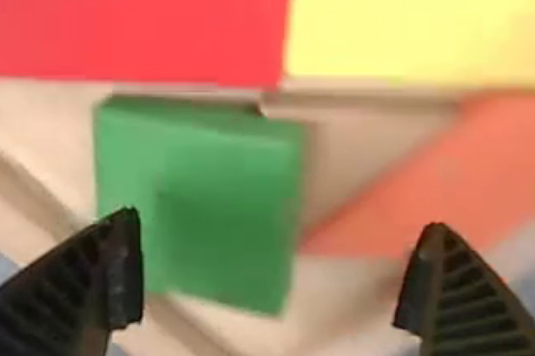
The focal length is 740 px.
Would the orange triangle have to shift left in the image to move horizontally toward the green square?
A: yes
B: no
Answer: A
A person stands across from the camera looking straight at it. To that person, is the green square on the left or right side of the orange triangle?
A: right
B: left
Answer: A
